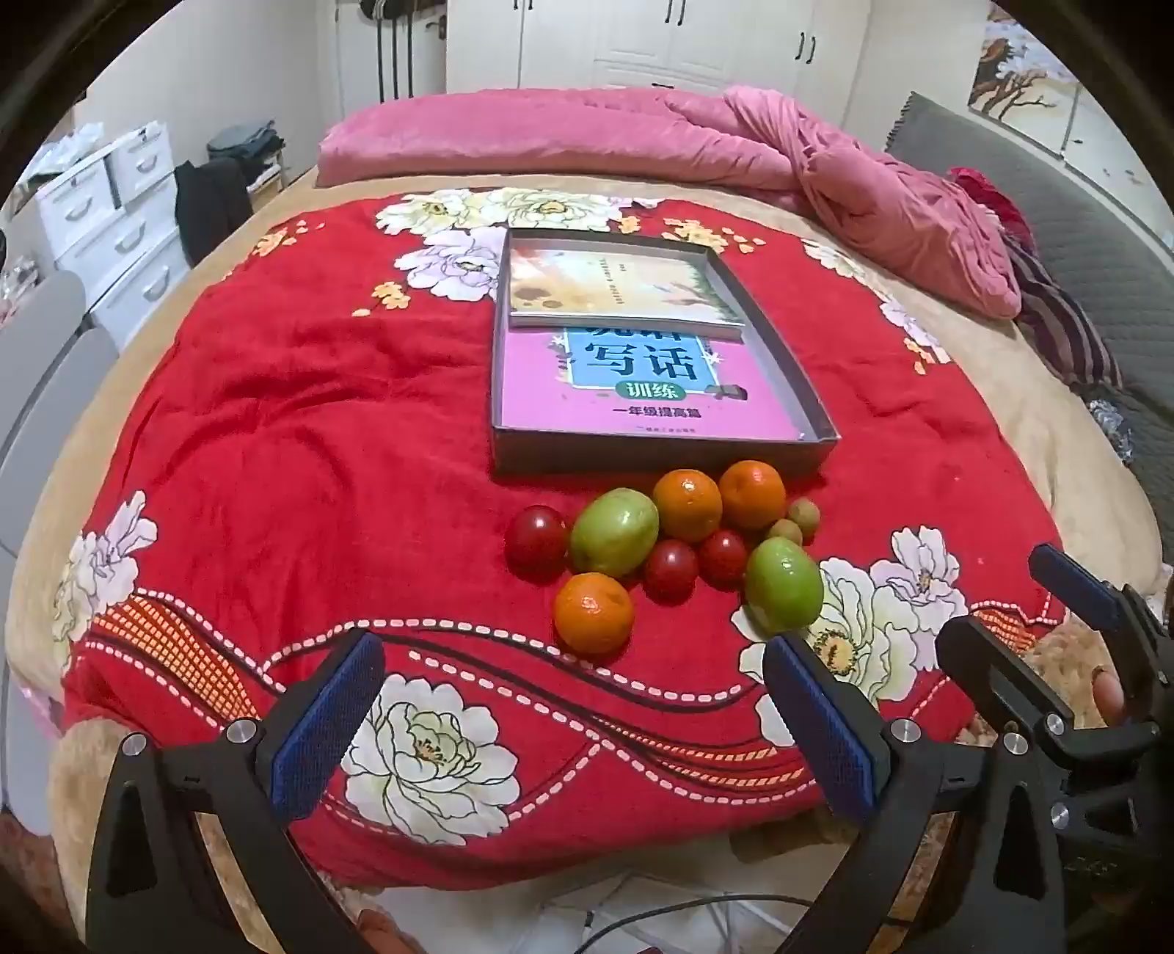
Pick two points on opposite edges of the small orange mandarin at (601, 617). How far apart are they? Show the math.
Physical size ≈ 3.8 cm
Edges: (552, 617), (635, 617)
Apparent size = 635 - 552 = 83 px
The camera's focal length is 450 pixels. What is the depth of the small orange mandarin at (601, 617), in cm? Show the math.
Depth = focal length · physical size / apparent size = 450 · 3.8 / 83 = 20.6 cm
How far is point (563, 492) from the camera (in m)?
0.258
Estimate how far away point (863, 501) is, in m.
0.275
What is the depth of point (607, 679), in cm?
20.5
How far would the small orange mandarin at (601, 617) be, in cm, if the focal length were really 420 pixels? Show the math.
Depth = focal length · physical size / apparent size = 420 · 3.8 / 83 = 19.2 cm
